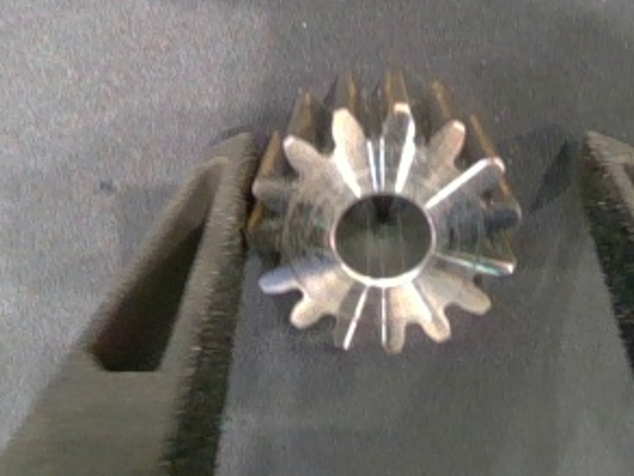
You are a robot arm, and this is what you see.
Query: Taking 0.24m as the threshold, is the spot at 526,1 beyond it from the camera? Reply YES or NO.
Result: NO
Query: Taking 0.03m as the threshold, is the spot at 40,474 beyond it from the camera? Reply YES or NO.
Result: YES
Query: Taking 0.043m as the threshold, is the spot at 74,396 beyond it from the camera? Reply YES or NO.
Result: YES
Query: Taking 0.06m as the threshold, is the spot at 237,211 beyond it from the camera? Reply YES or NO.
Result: YES
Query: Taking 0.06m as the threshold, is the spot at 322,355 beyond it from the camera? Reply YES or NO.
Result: YES
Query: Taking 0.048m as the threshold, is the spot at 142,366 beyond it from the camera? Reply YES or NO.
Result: YES
